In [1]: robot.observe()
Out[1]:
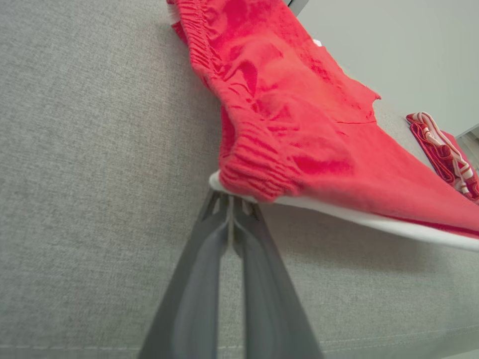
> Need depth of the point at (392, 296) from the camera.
21.5 centimetres
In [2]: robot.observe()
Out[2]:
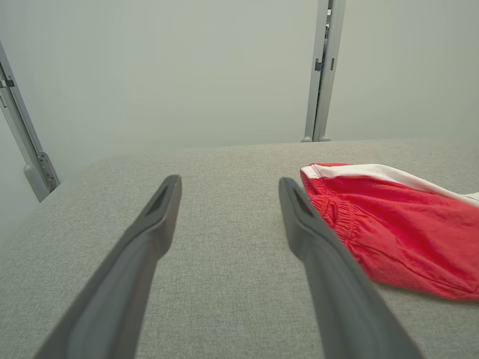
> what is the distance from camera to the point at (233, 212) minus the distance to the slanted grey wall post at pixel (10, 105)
-39.4 centimetres
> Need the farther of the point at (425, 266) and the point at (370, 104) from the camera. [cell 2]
The point at (370, 104)
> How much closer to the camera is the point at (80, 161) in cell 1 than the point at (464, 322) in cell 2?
8.9 centimetres
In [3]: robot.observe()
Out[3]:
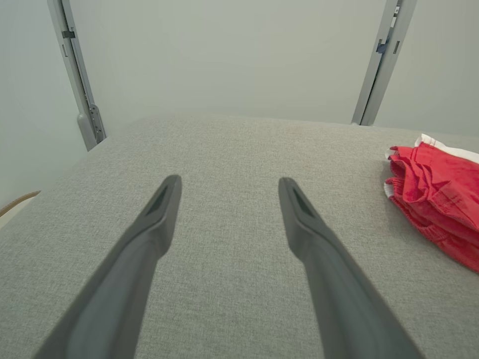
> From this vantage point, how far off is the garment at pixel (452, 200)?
23.3 centimetres
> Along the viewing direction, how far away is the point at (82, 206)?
28.2 centimetres
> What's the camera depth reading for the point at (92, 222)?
26.1 centimetres
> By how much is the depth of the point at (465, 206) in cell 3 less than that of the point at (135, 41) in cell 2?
48.4 centimetres
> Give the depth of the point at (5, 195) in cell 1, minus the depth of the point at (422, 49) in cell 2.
-68.3 centimetres
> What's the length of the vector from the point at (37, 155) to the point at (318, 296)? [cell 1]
18.9 centimetres
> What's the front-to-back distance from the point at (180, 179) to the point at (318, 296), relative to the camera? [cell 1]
2.9 centimetres
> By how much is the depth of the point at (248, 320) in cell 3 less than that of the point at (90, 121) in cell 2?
61.9 centimetres
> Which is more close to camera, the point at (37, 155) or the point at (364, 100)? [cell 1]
The point at (37, 155)
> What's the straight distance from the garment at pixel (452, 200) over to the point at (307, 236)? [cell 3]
23.2 centimetres
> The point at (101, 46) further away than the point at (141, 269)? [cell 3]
Yep
